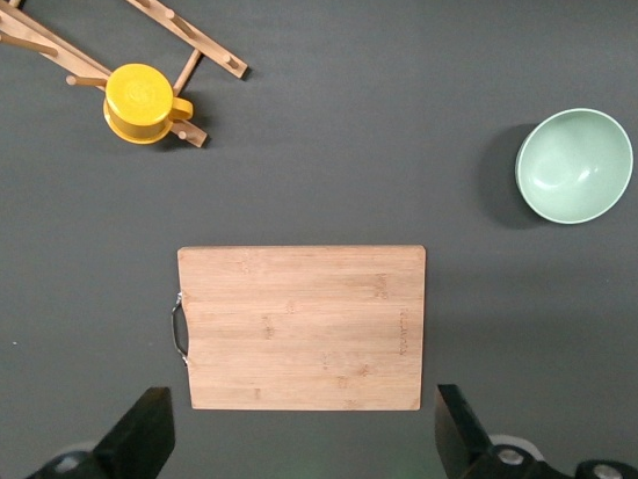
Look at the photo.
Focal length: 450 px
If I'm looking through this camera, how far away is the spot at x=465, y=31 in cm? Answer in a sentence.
The distance from the camera to the spot at x=465, y=31 comes out to 54.9 cm.
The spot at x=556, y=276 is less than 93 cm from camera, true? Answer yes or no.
Yes.
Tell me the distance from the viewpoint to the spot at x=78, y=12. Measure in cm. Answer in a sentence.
The spot at x=78, y=12 has a depth from the camera of 57.1 cm.
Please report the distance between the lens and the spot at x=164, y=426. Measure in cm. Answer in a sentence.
In camera coordinates, the spot at x=164, y=426 has a depth of 14.5 cm.
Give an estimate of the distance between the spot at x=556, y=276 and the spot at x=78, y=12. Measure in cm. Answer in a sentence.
The straight-line distance between the spot at x=556, y=276 and the spot at x=78, y=12 is 70.9 cm.
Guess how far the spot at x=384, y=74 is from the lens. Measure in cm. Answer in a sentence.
Looking through the camera, the spot at x=384, y=74 is about 56.5 cm away.
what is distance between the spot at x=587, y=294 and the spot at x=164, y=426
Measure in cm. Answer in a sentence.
Measured in 3D, the distance from the spot at x=587, y=294 to the spot at x=164, y=426 is 62.0 cm.
